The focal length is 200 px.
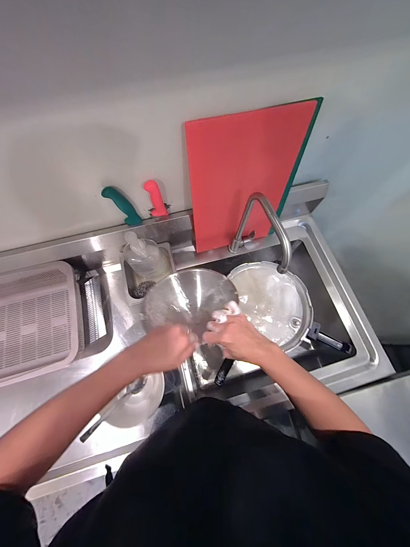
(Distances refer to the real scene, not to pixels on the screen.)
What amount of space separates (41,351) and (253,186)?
751 mm

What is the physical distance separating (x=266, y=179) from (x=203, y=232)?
221mm

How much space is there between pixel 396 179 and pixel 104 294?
4.439 ft

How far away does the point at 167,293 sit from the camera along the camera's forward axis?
549mm

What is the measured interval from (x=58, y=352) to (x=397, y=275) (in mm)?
1531

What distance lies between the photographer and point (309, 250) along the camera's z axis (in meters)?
0.71

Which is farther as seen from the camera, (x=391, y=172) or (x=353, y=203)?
(x=353, y=203)

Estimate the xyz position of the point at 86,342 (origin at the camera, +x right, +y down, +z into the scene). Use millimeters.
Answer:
(-353, 206, 597)

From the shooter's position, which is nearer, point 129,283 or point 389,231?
point 129,283

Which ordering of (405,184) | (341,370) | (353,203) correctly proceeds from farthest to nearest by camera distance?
(353,203), (405,184), (341,370)

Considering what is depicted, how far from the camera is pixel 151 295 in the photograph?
1.721 ft

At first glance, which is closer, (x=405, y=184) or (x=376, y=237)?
(x=405, y=184)

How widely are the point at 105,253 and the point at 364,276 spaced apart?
145.4 cm

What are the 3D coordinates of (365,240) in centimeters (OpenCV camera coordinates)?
(96.3, -19.5, 120.5)

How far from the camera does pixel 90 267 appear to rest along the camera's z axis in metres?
0.66

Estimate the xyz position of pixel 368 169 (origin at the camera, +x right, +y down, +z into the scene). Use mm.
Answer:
(825, -528, 1017)

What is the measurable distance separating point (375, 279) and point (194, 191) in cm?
126.8

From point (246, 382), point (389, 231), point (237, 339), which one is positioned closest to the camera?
point (237, 339)

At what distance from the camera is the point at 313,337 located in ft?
2.04

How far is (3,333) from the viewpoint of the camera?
0.59m

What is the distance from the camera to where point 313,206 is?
0.72 meters

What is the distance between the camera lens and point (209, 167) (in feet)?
1.45

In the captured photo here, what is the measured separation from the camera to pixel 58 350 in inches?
23.17
